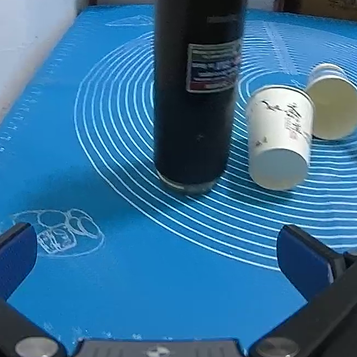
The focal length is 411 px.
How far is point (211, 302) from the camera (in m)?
0.259
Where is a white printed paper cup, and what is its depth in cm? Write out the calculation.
Pixel: (281, 138)
Endpoints: (247, 137), (312, 137)
Size in the image = 312 − 247 = 65 px
Physical size ≈ 5.7 cm
Distance = focal length × physical size / size in the image = 411 × 5.7 / 65 = 36.0 cm
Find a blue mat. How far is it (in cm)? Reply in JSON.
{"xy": [103, 267], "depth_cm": 28.2}
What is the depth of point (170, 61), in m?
0.283
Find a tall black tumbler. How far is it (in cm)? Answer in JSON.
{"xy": [199, 70], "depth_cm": 27.9}
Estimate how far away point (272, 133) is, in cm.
33.5
